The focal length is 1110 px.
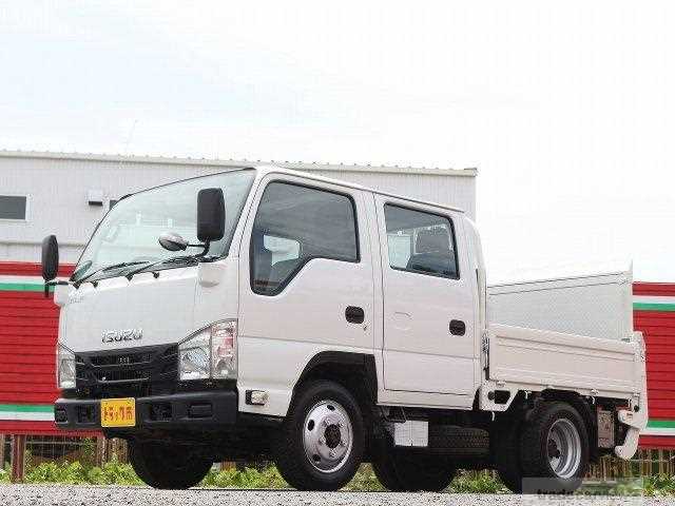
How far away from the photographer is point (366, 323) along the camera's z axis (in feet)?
26.6

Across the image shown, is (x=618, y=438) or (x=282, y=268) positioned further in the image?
(x=618, y=438)

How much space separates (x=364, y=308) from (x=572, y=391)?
277 cm

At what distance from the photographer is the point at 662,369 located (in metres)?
14.2

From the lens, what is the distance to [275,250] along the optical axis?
7.68m

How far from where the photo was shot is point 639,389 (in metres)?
10.6

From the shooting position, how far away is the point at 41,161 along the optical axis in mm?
24297

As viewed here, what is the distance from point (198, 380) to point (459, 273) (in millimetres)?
2611

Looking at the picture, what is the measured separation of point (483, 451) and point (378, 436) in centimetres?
137

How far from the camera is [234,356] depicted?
23.9ft

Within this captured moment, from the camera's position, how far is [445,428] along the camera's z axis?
9031 mm

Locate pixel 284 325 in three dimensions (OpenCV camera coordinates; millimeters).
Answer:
(-363, 492, 7570)

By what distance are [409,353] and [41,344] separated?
6884mm

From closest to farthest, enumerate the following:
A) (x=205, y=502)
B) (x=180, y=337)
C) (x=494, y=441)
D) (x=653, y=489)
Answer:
(x=205, y=502), (x=180, y=337), (x=494, y=441), (x=653, y=489)

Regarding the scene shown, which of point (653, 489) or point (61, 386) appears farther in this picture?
point (653, 489)

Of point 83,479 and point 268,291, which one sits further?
point 83,479

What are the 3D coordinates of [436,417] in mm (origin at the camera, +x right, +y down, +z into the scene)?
(797, 1335, 8992)

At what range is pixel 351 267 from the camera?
8.04 meters

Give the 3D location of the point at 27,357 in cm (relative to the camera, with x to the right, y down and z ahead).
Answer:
(-384, 130, 1380)

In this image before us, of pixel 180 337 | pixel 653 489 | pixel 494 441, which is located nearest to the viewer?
pixel 180 337

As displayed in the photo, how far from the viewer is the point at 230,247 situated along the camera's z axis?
7402 mm

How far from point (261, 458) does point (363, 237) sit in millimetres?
1815

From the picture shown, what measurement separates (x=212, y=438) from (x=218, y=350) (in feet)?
2.66
